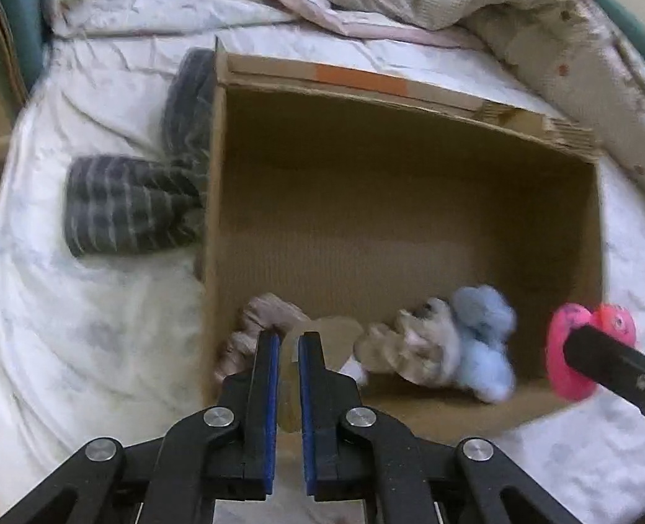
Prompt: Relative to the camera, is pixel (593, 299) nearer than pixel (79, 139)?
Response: Yep

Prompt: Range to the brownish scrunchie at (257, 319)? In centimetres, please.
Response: About 25.5 cm

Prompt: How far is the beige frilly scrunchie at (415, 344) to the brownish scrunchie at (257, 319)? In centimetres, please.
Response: About 11.0 cm

